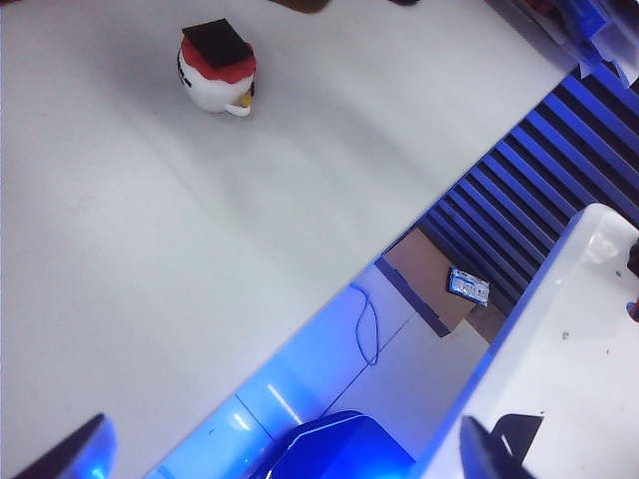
Query: Find out if the point at (332, 36) is farther than 0.2 m from the camera
Yes or no?
Result: Yes.
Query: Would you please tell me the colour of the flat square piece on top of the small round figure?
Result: The flat square piece on top of the figure is black.
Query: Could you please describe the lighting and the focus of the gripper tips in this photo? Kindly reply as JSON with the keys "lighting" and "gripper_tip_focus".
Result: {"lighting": "bright, with a strong blue cast in places", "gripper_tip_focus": "blurred"}
Query: Which one is farther, camera-wise: the point at (234, 462) or the point at (455, 260)?
Result: point at (455, 260)
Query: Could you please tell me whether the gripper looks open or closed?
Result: The gripper appears to be open, with its blurred fingertips well apart at the bottom edge of the photo.
Query: Check: the doll at (218, 68) nearer than 0.2 m to camera? Yes or no?
Result: No.
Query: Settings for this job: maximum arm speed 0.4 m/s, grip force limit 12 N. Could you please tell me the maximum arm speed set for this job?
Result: The maximum arm speed is set to 0.4 m/s.
Query: Ranking the point at (7, 90) and the point at (481, 221) by distance from the camera, which comes out farther?
Result: point at (481, 221)
